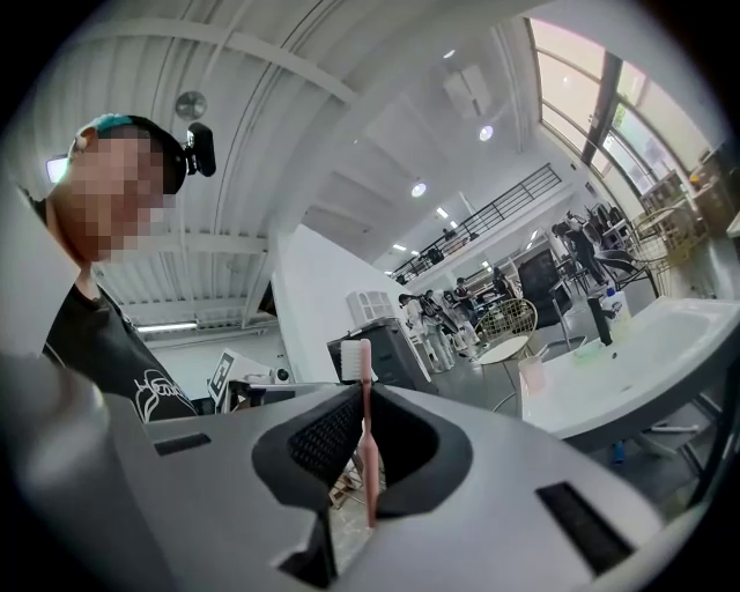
Input: What's the depth to the point at (356, 294)? (in m)
Output: ~3.13 meters.
Input: The point at (433, 261) further away than the point at (327, 311)?
Output: Yes.
Input: I want to know how far the point at (232, 385) is from the camera. (in m)
Output: ~0.16 meters.
Input: Depth of the point at (259, 156) from the viewer? (in m)
Output: ~1.10 meters.
